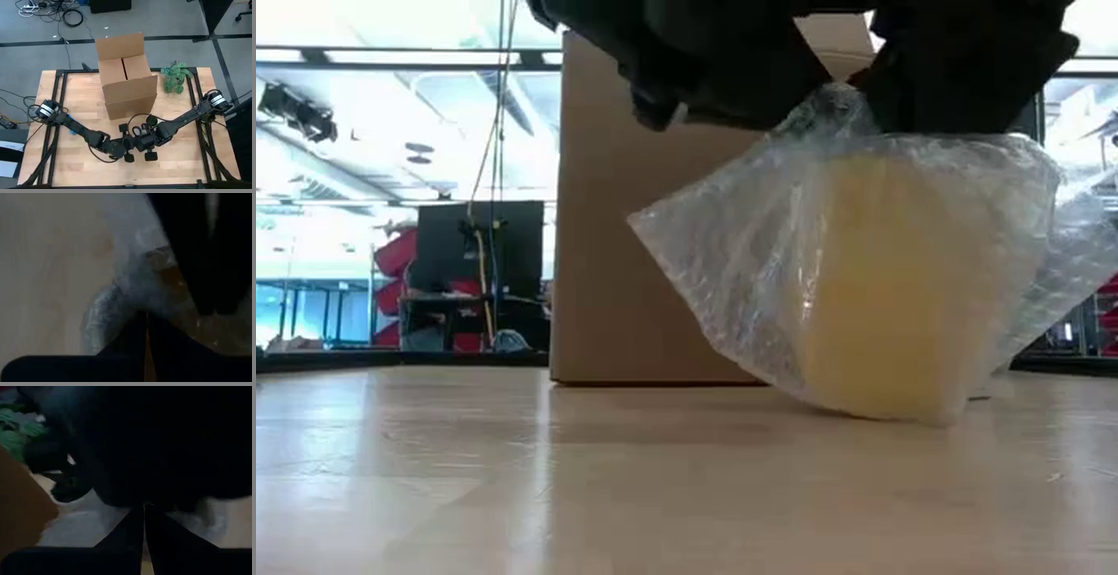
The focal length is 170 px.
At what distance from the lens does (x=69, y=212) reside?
0.184 m

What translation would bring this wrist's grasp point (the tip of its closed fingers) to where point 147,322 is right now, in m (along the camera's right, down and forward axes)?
(-0.002, -0.001, -0.022)

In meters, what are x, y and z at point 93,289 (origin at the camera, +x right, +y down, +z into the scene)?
(-0.036, 0.003, 0.185)

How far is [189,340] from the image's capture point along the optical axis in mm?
64

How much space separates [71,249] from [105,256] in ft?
0.126

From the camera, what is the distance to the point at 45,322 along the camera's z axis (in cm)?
18.7

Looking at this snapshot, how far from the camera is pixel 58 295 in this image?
0.186 m

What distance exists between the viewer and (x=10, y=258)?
18.7 centimetres

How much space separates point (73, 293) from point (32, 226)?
3.34 inches

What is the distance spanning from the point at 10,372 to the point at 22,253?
185mm

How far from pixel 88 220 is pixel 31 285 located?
9.4 centimetres

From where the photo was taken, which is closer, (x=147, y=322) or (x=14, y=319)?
(x=147, y=322)

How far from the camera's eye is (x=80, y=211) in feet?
0.604

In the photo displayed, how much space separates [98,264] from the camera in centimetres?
18.4

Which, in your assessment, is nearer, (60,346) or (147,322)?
(147,322)

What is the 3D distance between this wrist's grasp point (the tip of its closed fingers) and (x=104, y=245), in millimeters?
105

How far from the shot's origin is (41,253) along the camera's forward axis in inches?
7.31

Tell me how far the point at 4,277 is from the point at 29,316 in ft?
0.166

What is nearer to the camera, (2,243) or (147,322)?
(147,322)

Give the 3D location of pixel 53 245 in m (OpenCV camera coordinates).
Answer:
(-0.079, -0.046, 0.185)

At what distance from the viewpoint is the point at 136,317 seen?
89 millimetres

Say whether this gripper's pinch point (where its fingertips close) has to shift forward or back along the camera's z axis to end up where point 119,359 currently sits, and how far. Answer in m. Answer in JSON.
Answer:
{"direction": "back", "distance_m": 0.076}

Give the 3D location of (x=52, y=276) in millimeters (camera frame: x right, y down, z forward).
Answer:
(-80, -12, 186)

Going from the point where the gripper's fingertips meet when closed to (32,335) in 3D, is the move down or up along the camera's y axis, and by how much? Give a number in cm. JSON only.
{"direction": "down", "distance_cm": 3.4}

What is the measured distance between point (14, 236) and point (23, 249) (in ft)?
0.056
